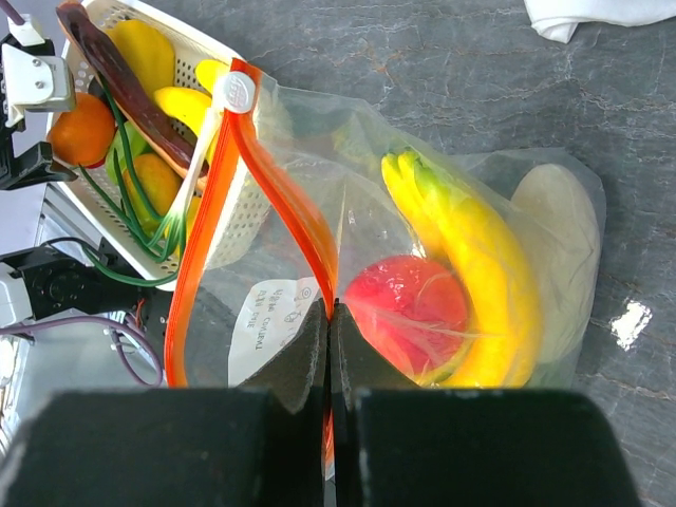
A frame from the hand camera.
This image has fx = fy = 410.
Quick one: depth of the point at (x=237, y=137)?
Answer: Roughly 156 mm from the viewpoint.
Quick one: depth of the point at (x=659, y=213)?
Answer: Roughly 269 mm from the viewpoint.
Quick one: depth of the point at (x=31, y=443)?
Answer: Roughly 32 mm from the viewpoint.
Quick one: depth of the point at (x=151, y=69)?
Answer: Roughly 475 mm from the viewpoint.
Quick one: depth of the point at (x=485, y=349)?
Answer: Roughly 243 mm from the viewpoint.
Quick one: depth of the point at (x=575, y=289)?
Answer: Roughly 272 mm from the viewpoint.
